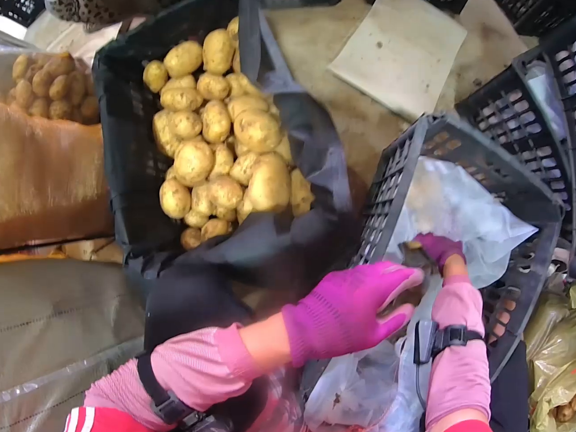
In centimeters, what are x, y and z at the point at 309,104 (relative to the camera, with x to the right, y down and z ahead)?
(3.1, -15.3, 35.4)

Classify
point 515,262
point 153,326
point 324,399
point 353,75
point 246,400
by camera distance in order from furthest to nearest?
point 353,75 → point 246,400 → point 515,262 → point 324,399 → point 153,326

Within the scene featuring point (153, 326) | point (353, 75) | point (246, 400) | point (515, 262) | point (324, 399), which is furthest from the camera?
point (353, 75)

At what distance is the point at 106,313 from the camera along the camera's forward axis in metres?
0.352

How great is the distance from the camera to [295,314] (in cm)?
24.6

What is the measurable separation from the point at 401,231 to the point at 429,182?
10.7 cm

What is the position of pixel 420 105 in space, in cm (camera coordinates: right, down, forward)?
(32.3, -27.3, 57.2)

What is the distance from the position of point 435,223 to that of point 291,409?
42.5 cm

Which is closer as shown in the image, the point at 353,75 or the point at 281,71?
the point at 281,71

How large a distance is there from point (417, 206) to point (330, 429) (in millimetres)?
425

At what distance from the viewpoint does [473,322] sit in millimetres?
316

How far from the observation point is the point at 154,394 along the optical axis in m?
0.211

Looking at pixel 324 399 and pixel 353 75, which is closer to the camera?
pixel 324 399

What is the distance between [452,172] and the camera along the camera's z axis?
0.439 metres

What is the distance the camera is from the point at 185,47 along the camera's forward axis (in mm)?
470

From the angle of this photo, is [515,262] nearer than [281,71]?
No

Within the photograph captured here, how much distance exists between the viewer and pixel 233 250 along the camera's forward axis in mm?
363

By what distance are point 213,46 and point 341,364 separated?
62.7 centimetres

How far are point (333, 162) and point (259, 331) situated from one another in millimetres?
214

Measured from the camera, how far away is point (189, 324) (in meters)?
0.272

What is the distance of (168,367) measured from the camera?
225 mm

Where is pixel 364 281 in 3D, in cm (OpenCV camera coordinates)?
(7.2, 6.1, 24.5)

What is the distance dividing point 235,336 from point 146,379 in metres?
0.113
